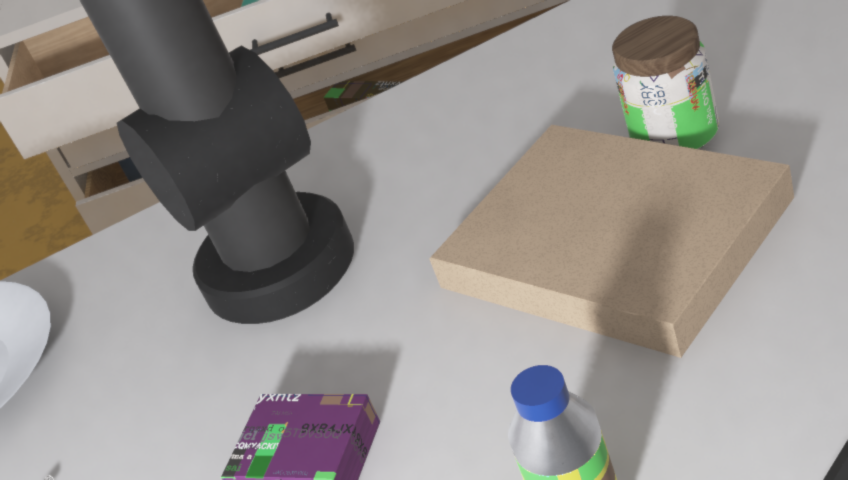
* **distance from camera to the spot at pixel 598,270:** 84.4 cm
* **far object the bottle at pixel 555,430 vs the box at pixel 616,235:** the box
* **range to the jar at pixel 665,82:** 91.7 cm
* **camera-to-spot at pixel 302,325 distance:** 94.8 cm
